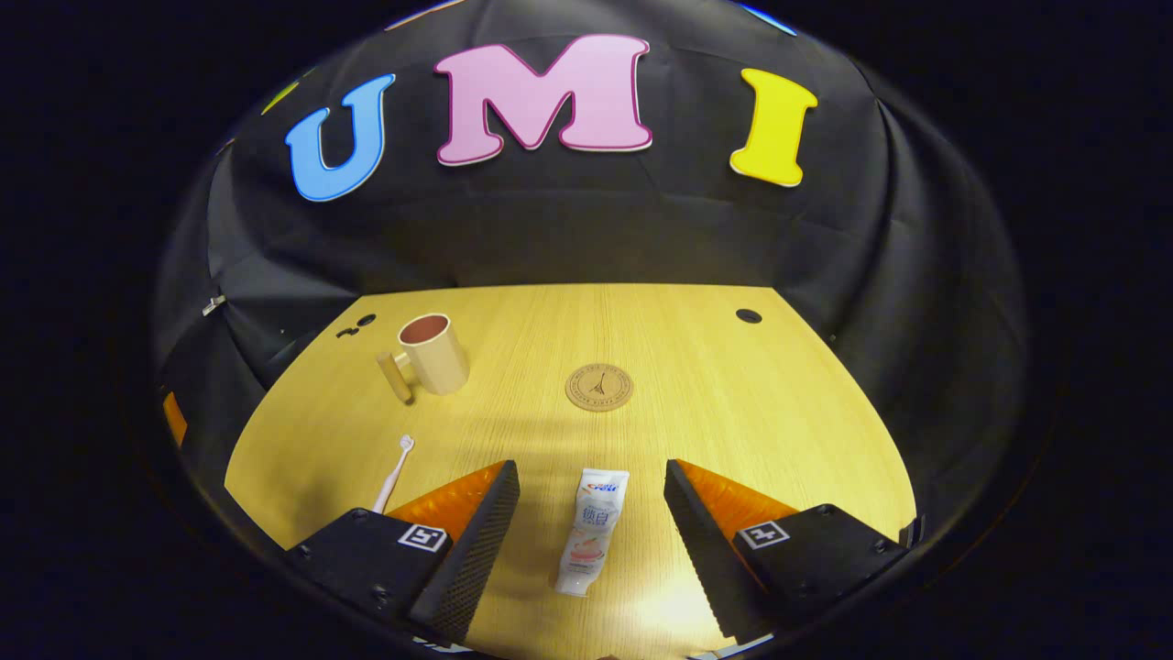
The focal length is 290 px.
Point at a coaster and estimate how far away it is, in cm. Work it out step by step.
Location: (600, 386)
Endpoints: (565, 387), (632, 387)
Size in pixels = 632 - 565 = 67 px
Actual size ~ 8.9 cm
Depth = focal length * actual size / size in pixels = 290 * 8.9 / 67 = 38.5 cm
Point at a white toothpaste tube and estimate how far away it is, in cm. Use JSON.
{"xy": [605, 482], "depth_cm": 21.4}
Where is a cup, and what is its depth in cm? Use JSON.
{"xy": [433, 354], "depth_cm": 33.0}
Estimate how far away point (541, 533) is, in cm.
21.6
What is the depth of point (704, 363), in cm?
41.9
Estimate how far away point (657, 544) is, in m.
0.202
